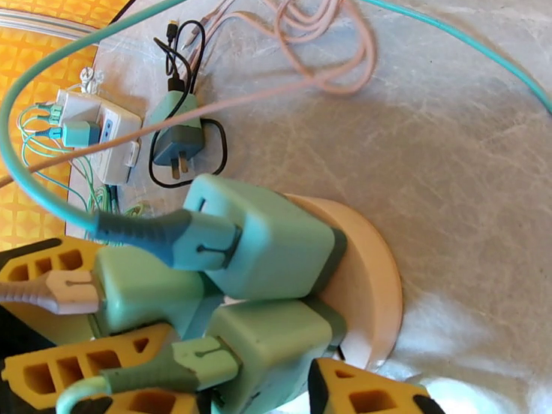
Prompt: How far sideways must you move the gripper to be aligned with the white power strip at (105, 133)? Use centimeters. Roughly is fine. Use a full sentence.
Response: The arm's lateral step to align the jaws with the white power strip at (105, 133) is 18 cm left.

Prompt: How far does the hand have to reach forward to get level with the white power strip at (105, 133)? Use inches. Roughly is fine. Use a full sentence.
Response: The axial distance from the jaws to the white power strip at (105, 133) is 10 in.

